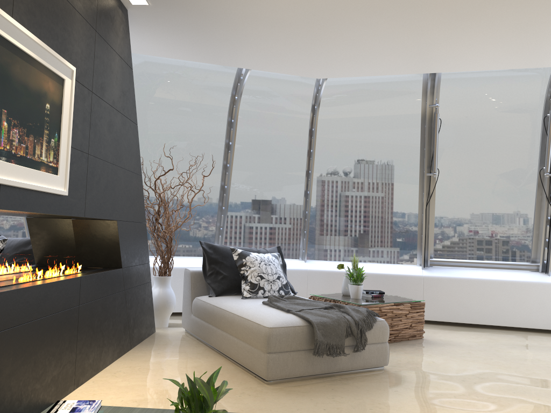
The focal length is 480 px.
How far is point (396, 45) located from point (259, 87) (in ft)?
7.35

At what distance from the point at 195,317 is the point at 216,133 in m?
2.59

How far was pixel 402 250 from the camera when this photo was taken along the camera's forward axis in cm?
680

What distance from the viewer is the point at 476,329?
5957 mm

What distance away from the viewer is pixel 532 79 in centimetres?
576

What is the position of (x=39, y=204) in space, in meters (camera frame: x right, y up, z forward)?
(-1.32, 0.01, 2.66)

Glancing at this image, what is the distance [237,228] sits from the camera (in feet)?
22.3

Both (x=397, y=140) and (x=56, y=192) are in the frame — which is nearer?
(x=56, y=192)

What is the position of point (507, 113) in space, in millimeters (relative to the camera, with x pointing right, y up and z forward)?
(2951, 1180, 6066)

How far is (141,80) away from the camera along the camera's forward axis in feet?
19.3

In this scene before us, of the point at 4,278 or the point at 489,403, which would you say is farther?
the point at 489,403

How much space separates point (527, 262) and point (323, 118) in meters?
3.32

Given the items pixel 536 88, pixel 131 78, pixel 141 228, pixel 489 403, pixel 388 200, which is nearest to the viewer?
pixel 489 403

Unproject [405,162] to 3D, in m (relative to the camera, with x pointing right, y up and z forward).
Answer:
(1.78, 0.60, 6.52)

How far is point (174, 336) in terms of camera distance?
4933 millimetres

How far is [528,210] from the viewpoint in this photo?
626cm

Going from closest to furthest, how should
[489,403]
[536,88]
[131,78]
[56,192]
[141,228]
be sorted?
[56,192], [489,403], [131,78], [141,228], [536,88]

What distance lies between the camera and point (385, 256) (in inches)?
271

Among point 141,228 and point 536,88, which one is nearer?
point 141,228

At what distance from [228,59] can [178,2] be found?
1.22m

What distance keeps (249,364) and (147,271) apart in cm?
163

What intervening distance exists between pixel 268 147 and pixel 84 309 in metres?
3.87

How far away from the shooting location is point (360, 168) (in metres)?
6.70
